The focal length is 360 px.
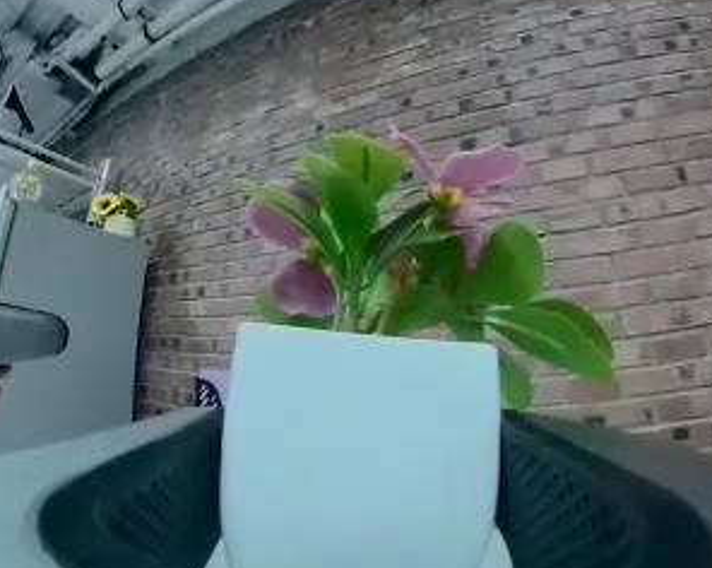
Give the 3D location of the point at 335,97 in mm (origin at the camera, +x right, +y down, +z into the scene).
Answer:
(-68, -596, 1066)

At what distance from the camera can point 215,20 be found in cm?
143.2

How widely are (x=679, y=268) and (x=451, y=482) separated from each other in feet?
2.736

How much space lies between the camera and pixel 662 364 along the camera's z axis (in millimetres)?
596

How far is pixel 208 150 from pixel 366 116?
2.257 ft

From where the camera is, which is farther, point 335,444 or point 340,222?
point 340,222

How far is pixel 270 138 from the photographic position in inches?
45.49

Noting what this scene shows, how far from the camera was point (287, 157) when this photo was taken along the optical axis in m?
1.107

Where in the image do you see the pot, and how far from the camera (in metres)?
(364, 463), 0.074 metres

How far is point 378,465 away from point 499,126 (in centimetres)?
92.9

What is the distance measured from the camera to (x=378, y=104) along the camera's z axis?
98.8cm

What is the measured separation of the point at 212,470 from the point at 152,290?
1.421m

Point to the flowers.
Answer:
(410,232)

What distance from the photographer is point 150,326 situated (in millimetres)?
1263

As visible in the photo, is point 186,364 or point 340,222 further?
point 186,364

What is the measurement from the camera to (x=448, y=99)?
0.891 meters

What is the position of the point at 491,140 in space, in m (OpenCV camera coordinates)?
(0.340, -0.351, 0.822)

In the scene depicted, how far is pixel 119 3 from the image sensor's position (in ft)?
3.796

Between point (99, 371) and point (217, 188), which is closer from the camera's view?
point (99, 371)
